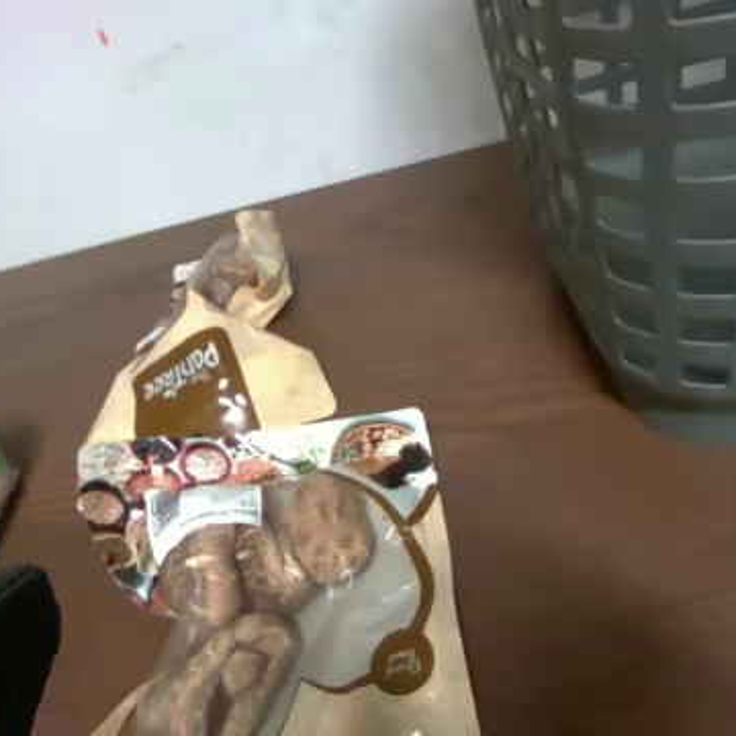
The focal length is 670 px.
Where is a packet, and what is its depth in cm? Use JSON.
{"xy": [291, 561], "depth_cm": 25.9}
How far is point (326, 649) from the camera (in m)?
0.253
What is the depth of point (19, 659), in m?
0.087
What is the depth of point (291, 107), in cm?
57.7
